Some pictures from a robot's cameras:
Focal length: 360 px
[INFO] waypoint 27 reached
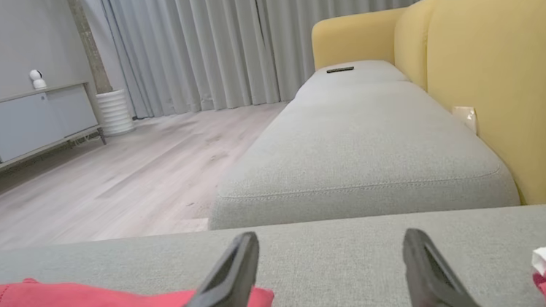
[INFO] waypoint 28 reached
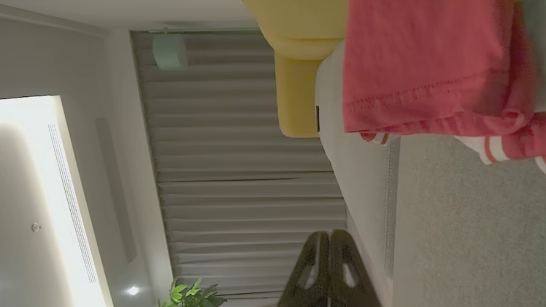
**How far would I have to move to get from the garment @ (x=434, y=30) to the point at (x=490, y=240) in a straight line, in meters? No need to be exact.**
0.1

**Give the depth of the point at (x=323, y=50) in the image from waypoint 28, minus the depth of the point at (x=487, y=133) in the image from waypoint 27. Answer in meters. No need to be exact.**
1.2

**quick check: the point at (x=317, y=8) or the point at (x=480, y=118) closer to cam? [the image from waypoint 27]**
point at (x=480, y=118)

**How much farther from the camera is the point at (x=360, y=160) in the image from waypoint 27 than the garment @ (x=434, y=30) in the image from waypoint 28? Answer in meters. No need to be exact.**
0.5

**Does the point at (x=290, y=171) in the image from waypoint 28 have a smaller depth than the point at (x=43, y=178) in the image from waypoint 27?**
No

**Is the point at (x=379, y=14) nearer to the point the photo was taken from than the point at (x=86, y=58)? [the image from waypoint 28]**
Yes

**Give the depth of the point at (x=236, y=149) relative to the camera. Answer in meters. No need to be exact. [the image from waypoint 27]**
2.3

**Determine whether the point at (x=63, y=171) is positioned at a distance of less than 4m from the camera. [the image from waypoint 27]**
Yes

